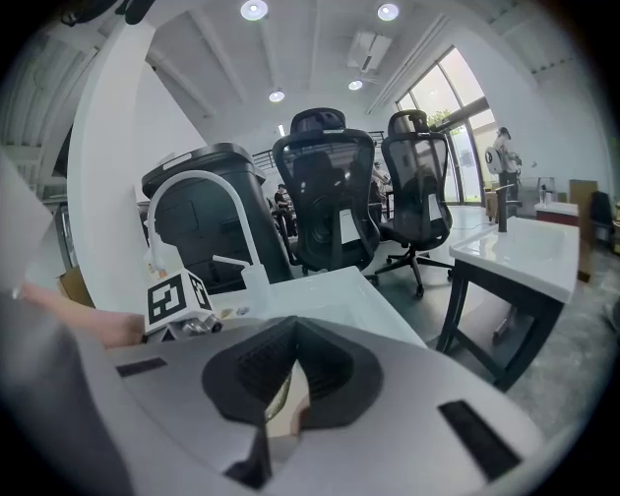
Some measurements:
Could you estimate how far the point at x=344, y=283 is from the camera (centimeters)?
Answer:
Approximately 36.8 cm.
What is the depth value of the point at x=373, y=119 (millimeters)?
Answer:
Looks like 3932 mm.
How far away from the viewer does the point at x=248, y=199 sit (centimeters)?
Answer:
Somewhere near 55.4 cm.
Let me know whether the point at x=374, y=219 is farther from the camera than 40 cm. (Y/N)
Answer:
Y
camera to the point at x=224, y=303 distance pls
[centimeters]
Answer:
38.8 cm, roughly.
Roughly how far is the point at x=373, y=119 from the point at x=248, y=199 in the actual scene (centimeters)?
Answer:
About 589.5 cm apart.
